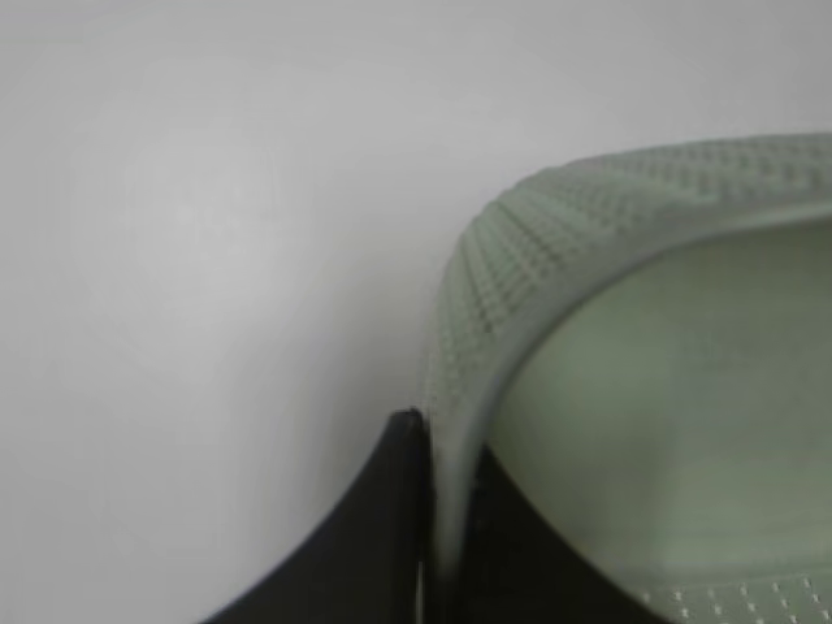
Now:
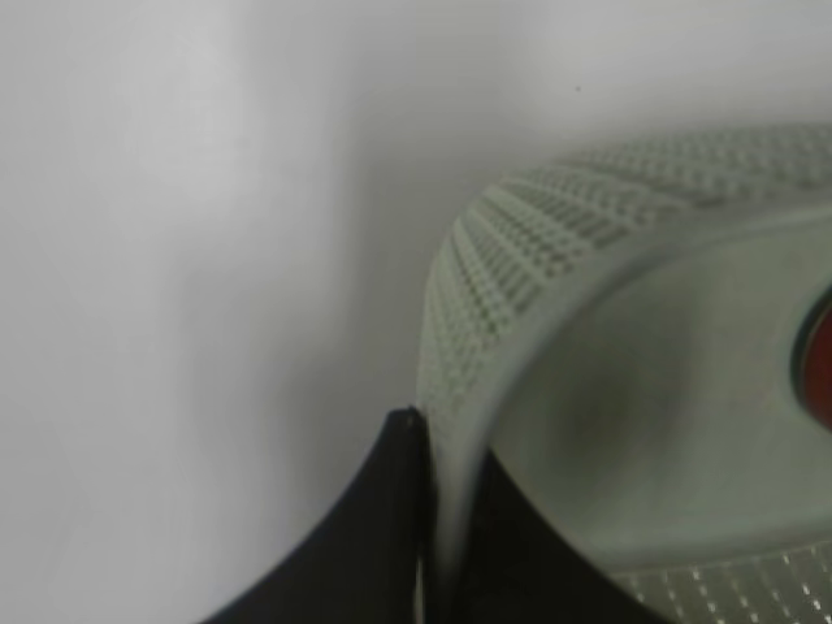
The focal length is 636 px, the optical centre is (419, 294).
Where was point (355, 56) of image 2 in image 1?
[299, 143]
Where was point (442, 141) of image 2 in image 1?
[357, 189]
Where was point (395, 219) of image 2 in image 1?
[333, 239]
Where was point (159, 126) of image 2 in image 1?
[182, 191]
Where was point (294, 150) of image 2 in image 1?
[265, 200]
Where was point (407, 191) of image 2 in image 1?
[338, 221]
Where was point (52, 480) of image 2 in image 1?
[101, 445]
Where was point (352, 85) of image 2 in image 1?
[298, 159]
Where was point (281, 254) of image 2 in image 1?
[260, 267]
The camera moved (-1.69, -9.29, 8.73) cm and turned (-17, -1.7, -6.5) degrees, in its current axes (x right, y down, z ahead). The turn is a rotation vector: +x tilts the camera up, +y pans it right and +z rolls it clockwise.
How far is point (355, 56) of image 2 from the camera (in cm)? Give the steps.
Match in image 1: (299, 143)
Lens distortion: small
With the camera's turn undone = (299, 143) rotated by (17, 1.7, 6.5) degrees = (336, -91)
Disparity in y = -91 − 56 = -147 px
Pixels from centre = -91 − 294 = -385 px
Depth = (focal length × move down − pixels from centre × move ahead) / disparity = (636 × (-9.29) − (-385) × 8.73) / (-147) = (-5908.44 − (-3361.05)) / (-147) = -2547.39 / (-147) = 17.3 cm
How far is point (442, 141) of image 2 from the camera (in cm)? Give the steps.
Match in image 1: (357, 189)
Lens distortion: small
With the camera's turn undone = (357, 189) rotated by (17, 1.7, 6.5) degrees = (396, -27)
Disparity in y = -27 − 141 = -168 px
Pixels from centre = -27 − 294 = -321 px
Depth = (focal length × move down − pixels from centre × move ahead) / disparity = (636 × (-9.29) − (-321) × 8.73) / (-168) = (-5908.44 − (-2802.33)) / (-168) = -3106.11 / (-168) = 18.5 cm
